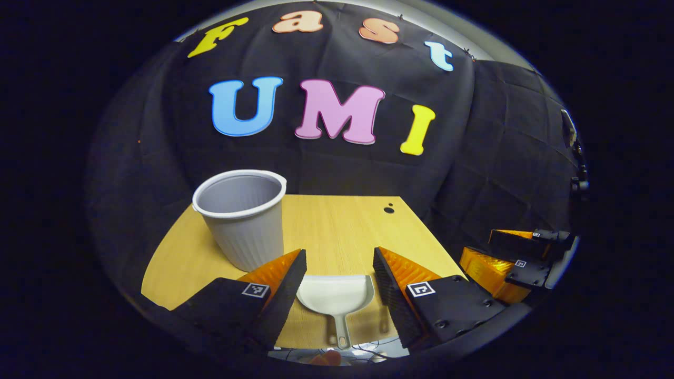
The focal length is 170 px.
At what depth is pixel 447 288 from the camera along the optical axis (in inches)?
2.43

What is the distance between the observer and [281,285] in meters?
0.089

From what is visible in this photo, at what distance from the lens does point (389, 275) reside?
0.097m

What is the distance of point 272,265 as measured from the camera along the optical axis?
0.380ft

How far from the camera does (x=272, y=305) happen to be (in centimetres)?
6.3

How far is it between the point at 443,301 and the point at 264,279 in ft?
0.357

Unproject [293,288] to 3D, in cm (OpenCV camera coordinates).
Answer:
(-3.4, 8.5, 11.0)

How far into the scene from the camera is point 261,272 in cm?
10.2

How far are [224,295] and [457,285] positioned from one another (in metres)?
0.127

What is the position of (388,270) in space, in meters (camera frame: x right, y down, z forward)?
(0.037, 0.062, 0.103)

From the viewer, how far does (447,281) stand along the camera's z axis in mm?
68

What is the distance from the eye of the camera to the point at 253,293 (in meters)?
0.065

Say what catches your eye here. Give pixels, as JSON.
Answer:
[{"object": "dustpan", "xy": [335, 296]}, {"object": "wooden desktop", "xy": [337, 226]}, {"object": "garbage bin", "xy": [242, 216]}]
